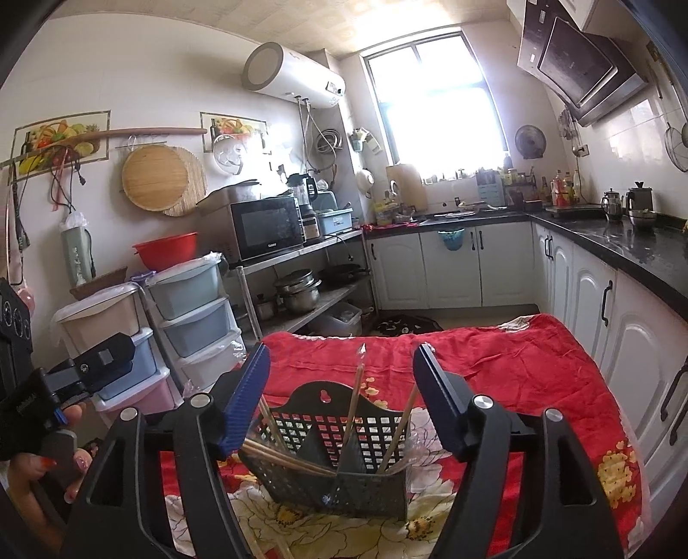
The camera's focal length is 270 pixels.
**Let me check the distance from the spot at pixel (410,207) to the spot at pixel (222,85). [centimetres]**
around 184 cm

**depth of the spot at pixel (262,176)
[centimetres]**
around 165 cm

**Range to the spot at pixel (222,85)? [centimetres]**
around 130 cm

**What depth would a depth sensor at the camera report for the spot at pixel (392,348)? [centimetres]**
around 58 cm

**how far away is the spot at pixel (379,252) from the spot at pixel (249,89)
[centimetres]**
around 160 cm

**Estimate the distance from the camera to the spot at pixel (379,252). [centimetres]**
around 201 cm

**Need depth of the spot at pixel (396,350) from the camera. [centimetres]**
around 56 cm

